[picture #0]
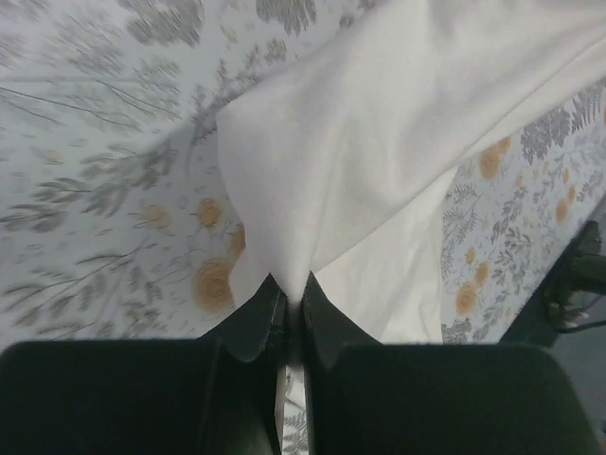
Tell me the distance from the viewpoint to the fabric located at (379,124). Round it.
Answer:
19 centimetres.
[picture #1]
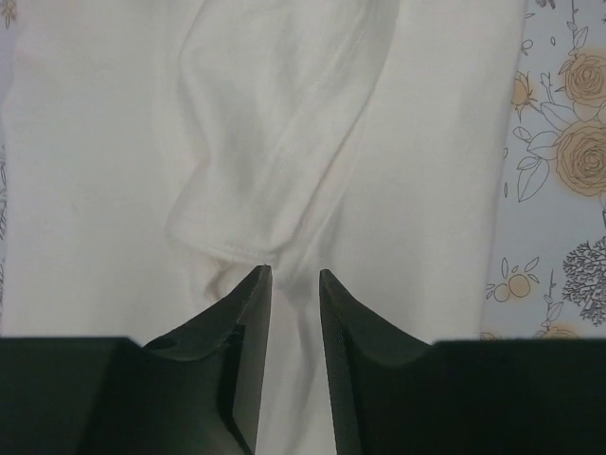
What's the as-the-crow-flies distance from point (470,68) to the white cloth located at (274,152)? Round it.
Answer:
11 centimetres.
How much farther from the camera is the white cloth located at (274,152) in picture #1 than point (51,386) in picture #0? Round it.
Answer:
15 centimetres.
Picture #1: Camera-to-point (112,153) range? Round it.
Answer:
20 centimetres.
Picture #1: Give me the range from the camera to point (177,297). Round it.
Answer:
20 centimetres.
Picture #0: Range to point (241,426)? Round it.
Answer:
6 centimetres.
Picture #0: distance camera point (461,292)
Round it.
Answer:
45 centimetres.
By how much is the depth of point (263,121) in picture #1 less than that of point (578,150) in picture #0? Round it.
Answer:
40 centimetres.
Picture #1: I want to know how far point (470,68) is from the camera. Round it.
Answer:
19 centimetres.
